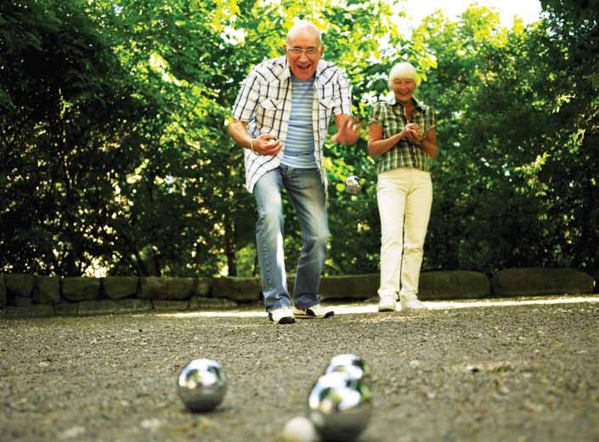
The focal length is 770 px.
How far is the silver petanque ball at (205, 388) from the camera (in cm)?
213.9
